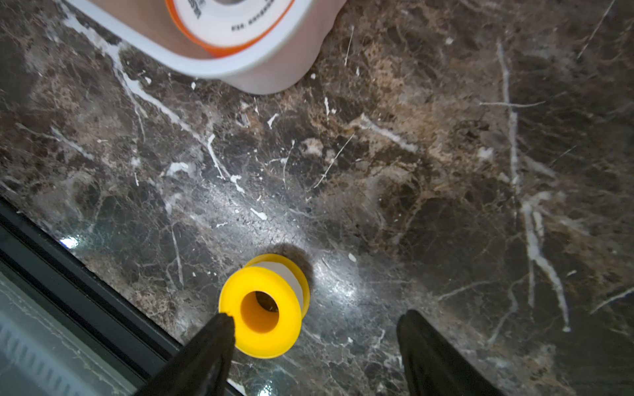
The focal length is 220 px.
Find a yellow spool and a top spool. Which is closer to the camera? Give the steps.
Yellow spool: pixel (267, 332), depth ≈ 14.5 cm
Top spool: pixel (225, 25), depth ≈ 10.2 cm
Comparison: 10.2 < 14.5
Closer to the camera: top spool
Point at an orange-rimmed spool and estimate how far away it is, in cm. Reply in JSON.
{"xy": [219, 50], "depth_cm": 10.3}
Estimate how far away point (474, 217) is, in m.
0.143
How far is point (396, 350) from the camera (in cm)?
15.9
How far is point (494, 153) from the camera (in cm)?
13.8
